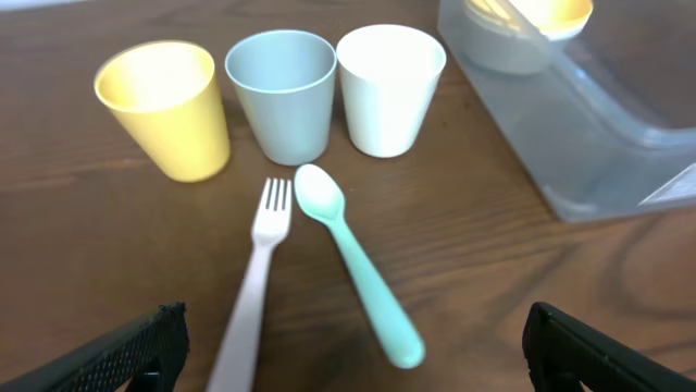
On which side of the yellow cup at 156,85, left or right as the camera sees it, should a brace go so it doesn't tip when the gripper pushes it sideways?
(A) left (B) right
(A) left
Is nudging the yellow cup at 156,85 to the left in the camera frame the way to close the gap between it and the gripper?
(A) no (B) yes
(A) no
